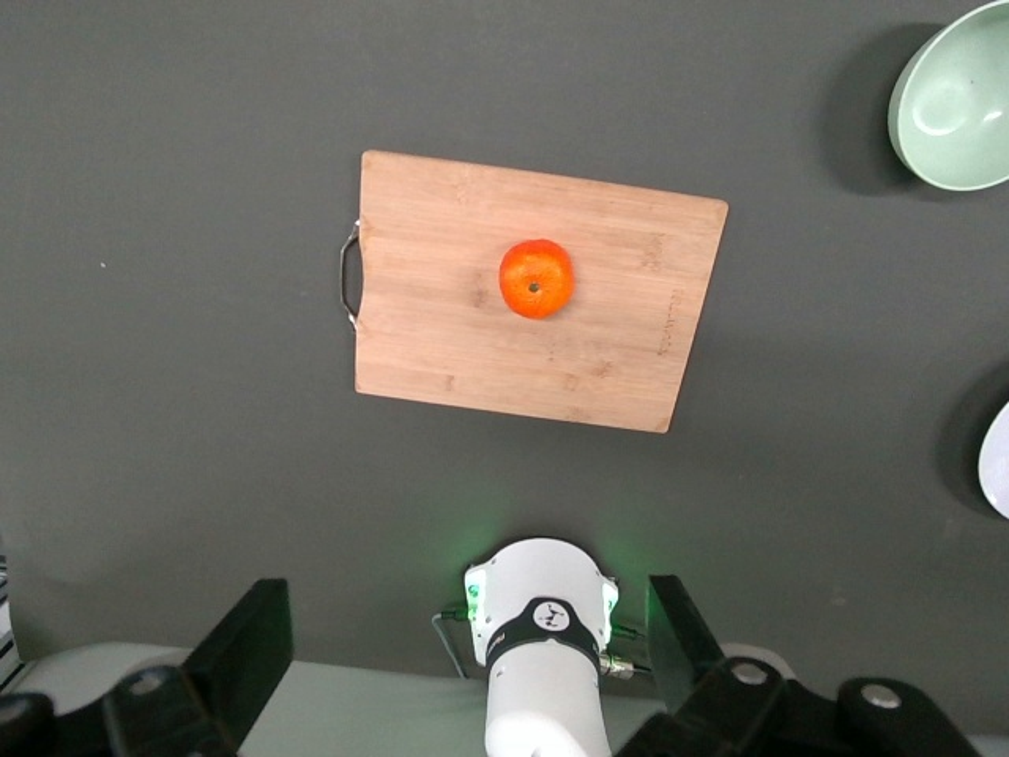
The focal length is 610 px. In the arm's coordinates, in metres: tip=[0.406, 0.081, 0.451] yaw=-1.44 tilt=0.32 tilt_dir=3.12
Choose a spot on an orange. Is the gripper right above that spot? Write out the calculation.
Orange: pixel (536, 278)
Where the gripper would land: (517, 279)
Gap right in the picture ≈ 0.016 m
Gap up in the picture ≈ 0.000 m
Picture right, in the arm's axes = (cos(yaw), sin(yaw)) = (cos(-1.44), sin(-1.44)) = (0.130, -0.991)
Picture up, in the arm's axes = (-sin(yaw), cos(yaw)) = (0.991, 0.130)
Move = gap right · picture right + gap up · picture up = 0.016 · (0.130, -0.991) + 0.000 · (0.991, 0.130) = (0.002, -0.016) m
Target = tip + move = (0.406, 0.081) + (0.002, -0.016) = (0.408, 0.065) m
Length of the move = √(0.002² + (-0.016)²) = 0.016 m
Lined up (within 0.02 m)? 0.016 < 0.02, so yes
